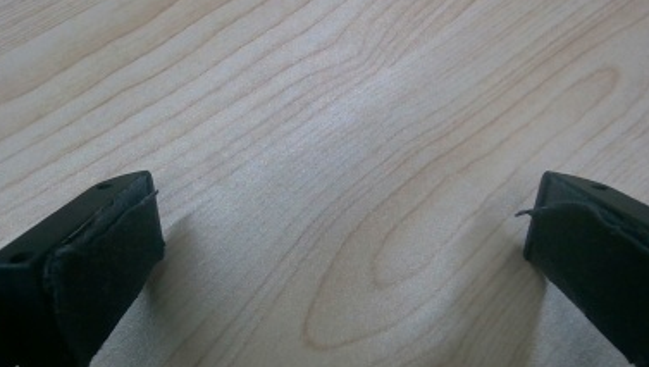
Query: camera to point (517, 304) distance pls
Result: 0.092 m
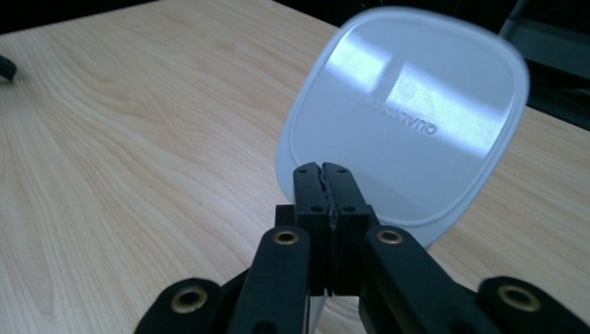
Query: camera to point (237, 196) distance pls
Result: 0.255 m
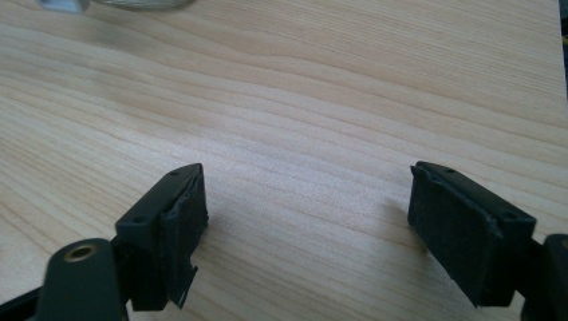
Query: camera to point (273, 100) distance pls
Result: 0.133 m
